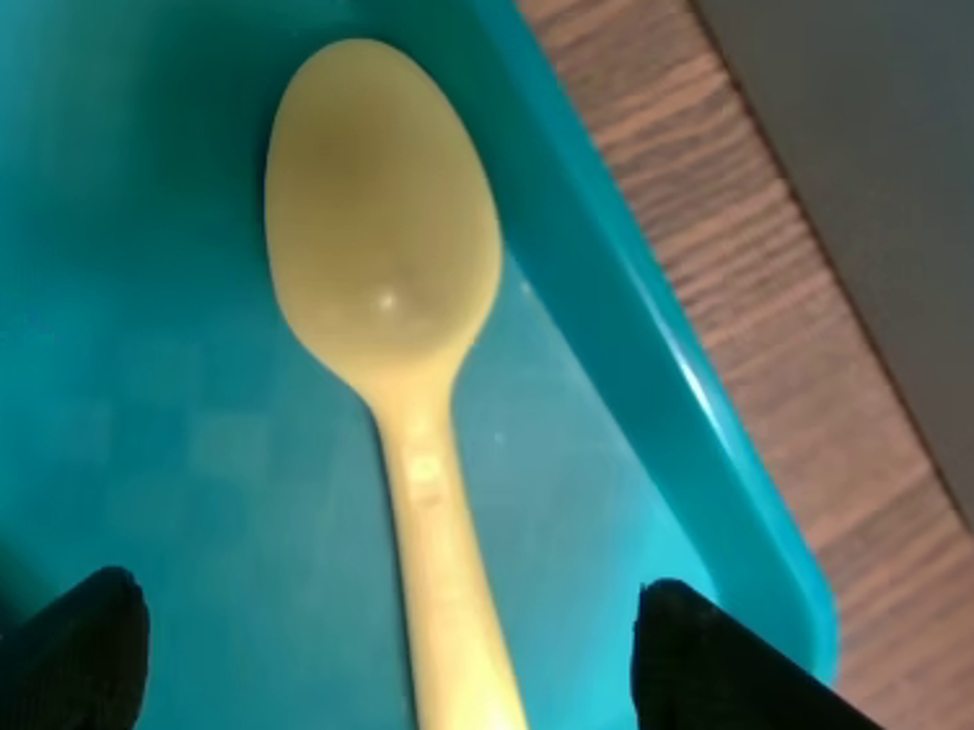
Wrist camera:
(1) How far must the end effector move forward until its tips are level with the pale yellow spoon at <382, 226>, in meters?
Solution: 0.039 meters
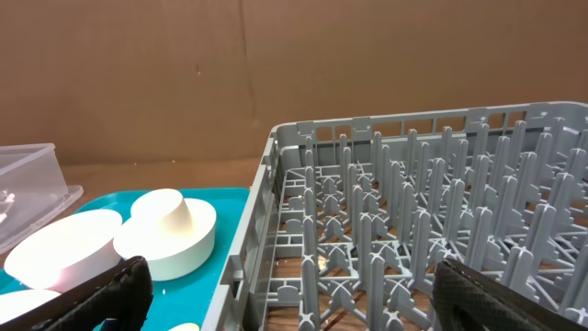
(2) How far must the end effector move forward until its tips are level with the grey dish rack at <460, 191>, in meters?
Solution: 0.214 meters
